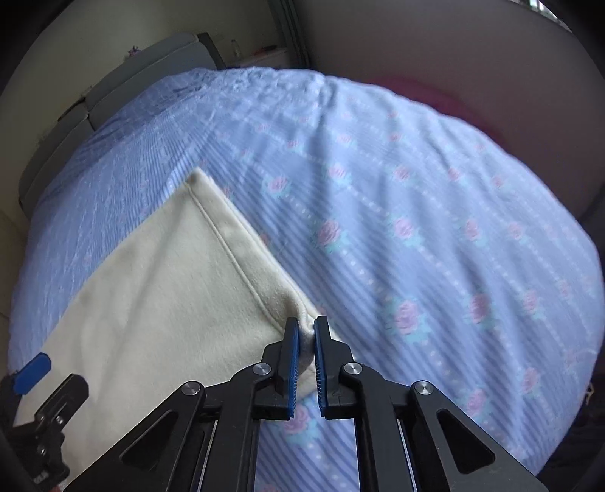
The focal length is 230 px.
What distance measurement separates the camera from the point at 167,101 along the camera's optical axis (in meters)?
0.63

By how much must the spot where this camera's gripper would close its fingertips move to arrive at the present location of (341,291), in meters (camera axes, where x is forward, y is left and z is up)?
(0.013, -0.021, 0.017)

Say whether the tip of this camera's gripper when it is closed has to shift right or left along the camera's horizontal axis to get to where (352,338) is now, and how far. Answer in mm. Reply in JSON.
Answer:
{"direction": "right", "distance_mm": 26}

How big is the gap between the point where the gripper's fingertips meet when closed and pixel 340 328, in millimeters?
20

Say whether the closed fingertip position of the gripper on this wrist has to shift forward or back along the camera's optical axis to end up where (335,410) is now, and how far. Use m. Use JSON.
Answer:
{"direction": "back", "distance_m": 0.065}

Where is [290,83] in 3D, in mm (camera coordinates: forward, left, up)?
(376, 33, 360)

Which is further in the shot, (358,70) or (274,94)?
(358,70)

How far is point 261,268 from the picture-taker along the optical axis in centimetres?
15.9

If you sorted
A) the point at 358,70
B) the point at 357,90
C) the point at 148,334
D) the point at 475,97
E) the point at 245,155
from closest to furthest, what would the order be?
the point at 148,334, the point at 245,155, the point at 357,90, the point at 475,97, the point at 358,70

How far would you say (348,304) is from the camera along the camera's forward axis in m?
0.14

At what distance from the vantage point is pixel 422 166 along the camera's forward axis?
187mm

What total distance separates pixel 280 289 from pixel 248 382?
0.08m

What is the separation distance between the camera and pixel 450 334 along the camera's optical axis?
0.378ft

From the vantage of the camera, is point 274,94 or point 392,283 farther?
point 274,94

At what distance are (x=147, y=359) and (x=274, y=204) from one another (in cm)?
16.9

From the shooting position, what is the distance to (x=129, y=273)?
19.0 centimetres

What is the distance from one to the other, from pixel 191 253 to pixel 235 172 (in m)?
0.10

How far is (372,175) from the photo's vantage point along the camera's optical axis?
7.40 inches

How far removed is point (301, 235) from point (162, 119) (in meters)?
0.62

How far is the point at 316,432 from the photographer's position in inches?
4.16

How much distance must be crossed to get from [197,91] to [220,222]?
698 mm

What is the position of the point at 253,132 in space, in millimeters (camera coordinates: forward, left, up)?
(270, 70, 169)

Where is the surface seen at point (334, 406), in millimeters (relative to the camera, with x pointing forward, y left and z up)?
(64, -9, -47)

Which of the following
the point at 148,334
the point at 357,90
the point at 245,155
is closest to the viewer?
the point at 148,334

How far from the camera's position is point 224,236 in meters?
0.18

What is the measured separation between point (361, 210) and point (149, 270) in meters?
0.20
